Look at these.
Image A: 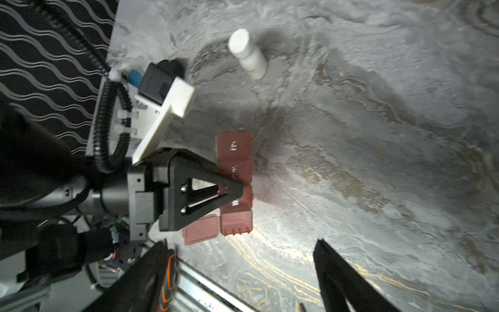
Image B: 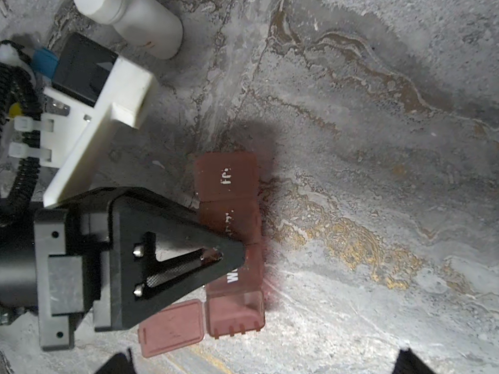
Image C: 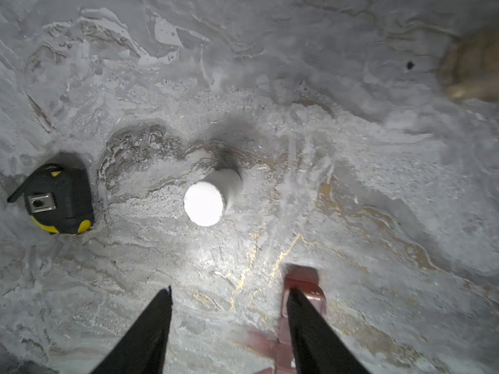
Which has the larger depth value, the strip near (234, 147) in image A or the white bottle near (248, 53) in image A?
The white bottle.
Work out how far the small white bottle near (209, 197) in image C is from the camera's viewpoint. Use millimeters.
Roughly 148 millimetres.
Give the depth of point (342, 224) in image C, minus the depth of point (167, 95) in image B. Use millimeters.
-52 millimetres.
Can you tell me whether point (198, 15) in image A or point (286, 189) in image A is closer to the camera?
Point (286, 189) in image A.
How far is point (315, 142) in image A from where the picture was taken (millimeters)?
Roughly 242 millimetres.
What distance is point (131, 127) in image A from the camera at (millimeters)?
Roughly 170 millimetres.
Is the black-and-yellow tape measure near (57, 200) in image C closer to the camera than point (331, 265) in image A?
No.
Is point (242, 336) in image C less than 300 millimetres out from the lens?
Yes.
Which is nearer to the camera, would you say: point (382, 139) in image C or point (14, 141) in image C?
Point (382, 139) in image C.
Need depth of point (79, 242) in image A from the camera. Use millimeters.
Roughly 345 millimetres.
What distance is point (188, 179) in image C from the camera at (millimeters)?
Roughly 225 millimetres.
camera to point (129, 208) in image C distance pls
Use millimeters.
Roughly 240 millimetres.
